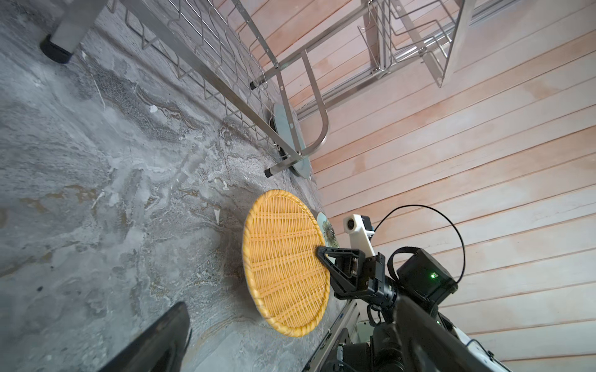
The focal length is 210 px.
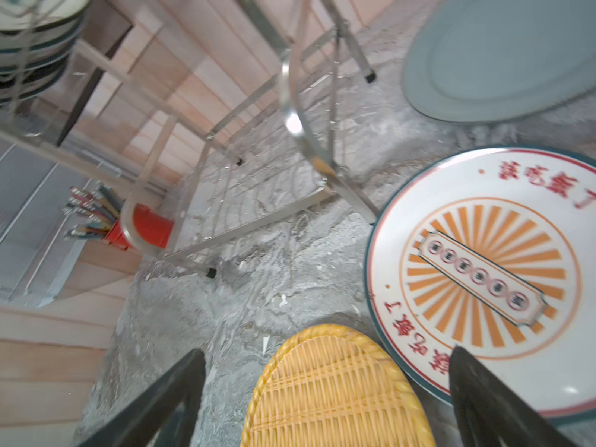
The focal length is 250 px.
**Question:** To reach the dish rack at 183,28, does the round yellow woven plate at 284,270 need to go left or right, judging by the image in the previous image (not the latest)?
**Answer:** left

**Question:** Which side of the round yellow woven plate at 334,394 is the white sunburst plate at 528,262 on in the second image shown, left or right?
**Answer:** right

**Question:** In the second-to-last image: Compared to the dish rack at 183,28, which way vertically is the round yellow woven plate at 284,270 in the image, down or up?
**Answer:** down

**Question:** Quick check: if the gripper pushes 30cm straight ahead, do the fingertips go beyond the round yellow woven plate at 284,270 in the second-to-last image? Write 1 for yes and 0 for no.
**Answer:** 1

